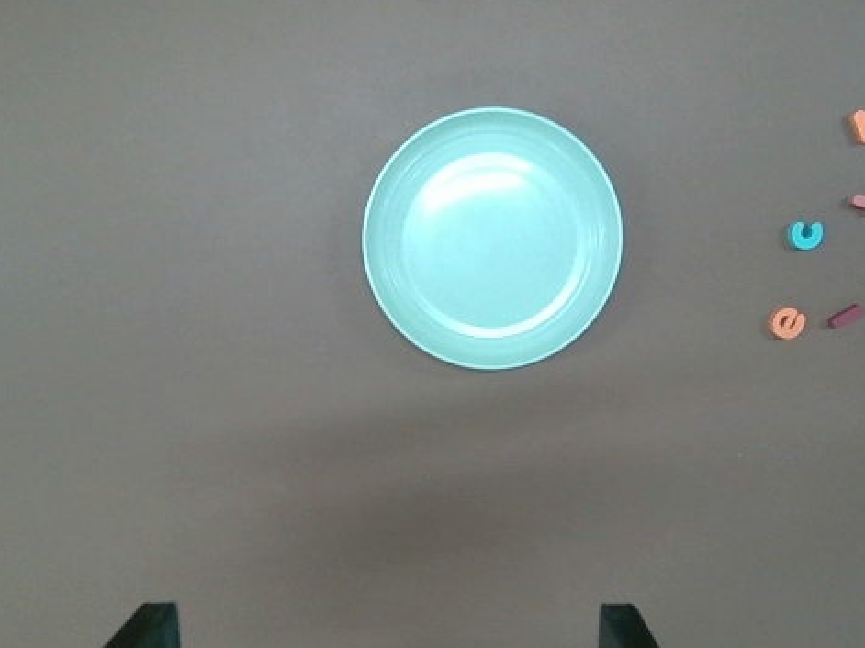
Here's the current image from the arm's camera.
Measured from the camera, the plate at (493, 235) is 56 cm away.
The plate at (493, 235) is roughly 20 cm across.
